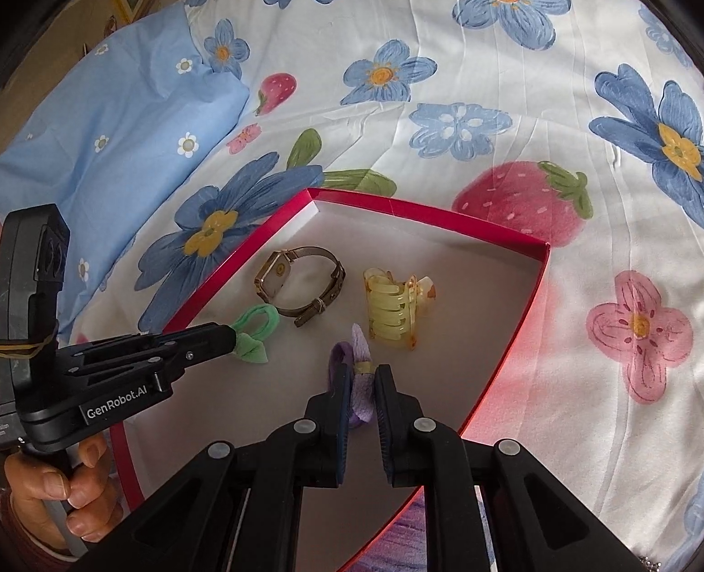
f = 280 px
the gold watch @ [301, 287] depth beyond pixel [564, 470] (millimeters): 130
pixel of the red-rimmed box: [466, 328]
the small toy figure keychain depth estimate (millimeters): no small toy figure keychain visible
